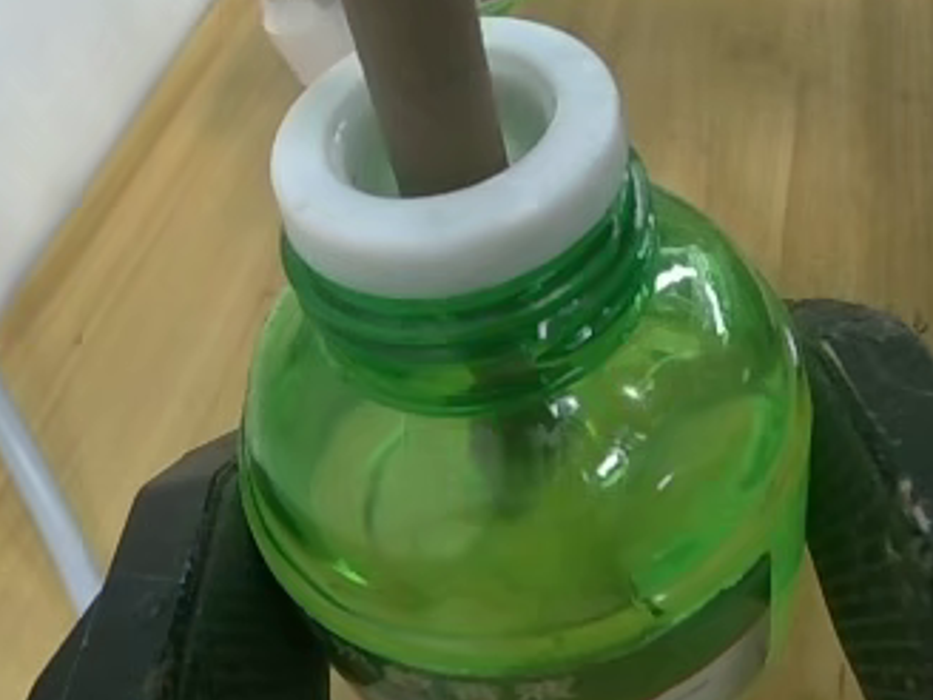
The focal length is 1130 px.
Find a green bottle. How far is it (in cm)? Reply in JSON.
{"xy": [524, 408], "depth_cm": 7.3}
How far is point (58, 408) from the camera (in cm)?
23.7
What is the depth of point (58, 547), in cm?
20.1
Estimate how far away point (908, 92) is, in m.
0.28
